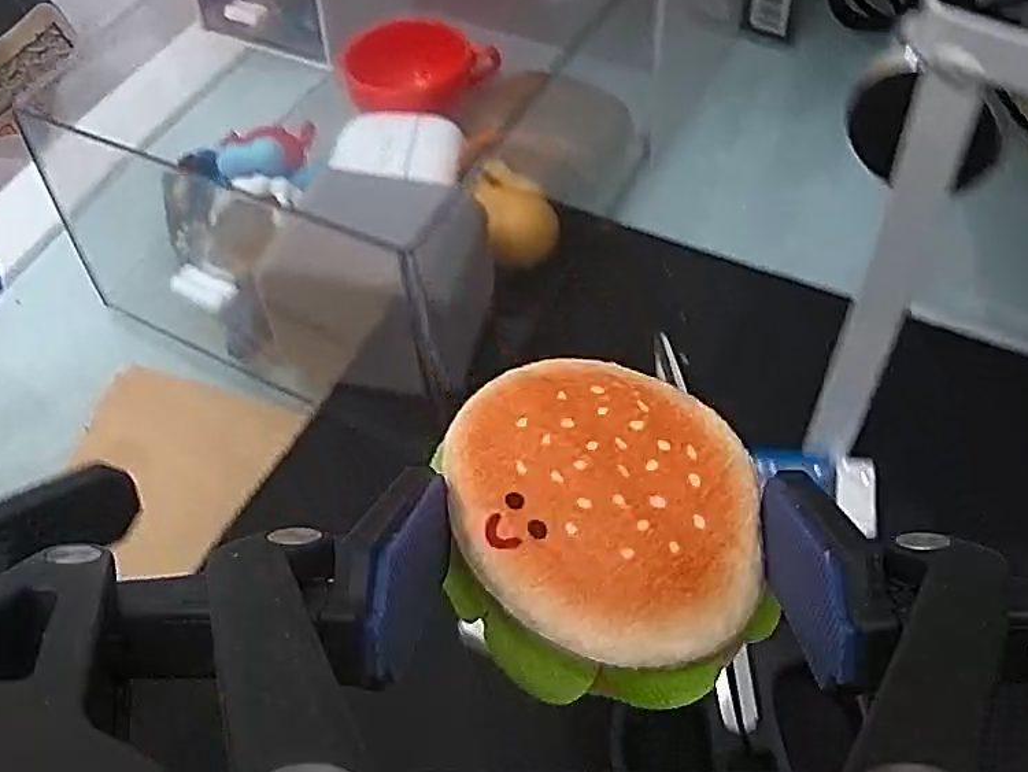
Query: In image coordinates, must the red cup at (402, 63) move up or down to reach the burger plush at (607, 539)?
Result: Down.
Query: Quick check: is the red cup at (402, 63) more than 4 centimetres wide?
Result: Yes.
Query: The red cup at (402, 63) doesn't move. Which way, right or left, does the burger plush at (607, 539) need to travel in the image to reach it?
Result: Left.
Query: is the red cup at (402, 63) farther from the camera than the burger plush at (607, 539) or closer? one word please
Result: Farther.
